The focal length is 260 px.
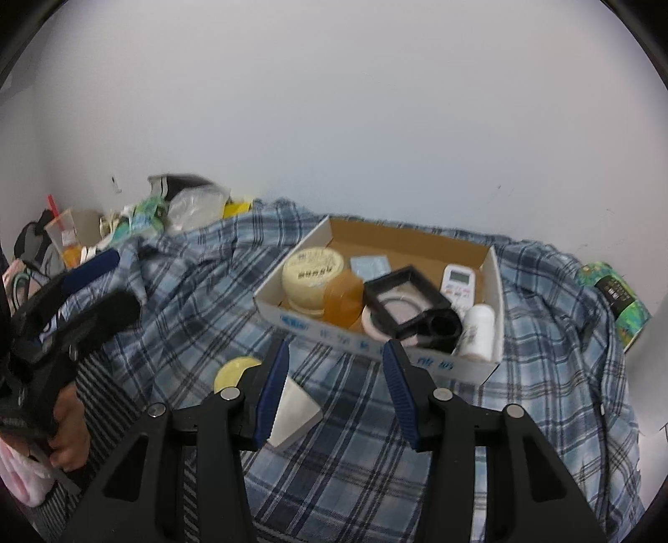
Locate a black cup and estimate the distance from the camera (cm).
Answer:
(443,327), 19.7 cm

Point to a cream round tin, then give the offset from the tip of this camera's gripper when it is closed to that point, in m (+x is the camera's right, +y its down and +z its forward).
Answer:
[312, 271], offset (-0.022, -0.045, 0.134)

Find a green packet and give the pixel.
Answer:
(615,298)

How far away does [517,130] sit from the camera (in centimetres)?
25.8

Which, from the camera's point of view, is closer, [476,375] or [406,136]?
[476,375]

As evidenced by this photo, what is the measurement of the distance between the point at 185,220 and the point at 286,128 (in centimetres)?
25.2

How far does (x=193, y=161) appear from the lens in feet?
1.623

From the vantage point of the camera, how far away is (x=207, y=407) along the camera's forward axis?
6.8 centimetres

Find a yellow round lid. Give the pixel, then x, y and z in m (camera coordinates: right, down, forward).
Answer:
(234,371), at (-0.094, 0.087, 0.220)

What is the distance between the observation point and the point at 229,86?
0.354m

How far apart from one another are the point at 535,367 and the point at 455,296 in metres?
0.122

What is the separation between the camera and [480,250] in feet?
0.969

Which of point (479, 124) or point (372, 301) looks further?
point (479, 124)

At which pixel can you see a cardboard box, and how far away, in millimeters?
(422, 244), 332 millimeters

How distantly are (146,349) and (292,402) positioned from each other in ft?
0.666

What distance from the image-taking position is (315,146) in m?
0.397

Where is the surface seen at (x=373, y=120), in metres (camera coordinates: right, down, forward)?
(0.063, -0.245, 0.338)

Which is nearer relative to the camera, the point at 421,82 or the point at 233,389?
the point at 233,389

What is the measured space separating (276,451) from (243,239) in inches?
11.82

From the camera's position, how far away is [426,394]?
0.078m

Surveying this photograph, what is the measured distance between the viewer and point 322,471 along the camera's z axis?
153 millimetres

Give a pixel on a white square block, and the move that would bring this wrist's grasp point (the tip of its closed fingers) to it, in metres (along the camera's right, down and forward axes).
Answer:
(293, 411), offset (-0.031, 0.065, 0.047)

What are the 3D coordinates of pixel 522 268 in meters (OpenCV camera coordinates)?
(0.255, -0.014, 0.278)
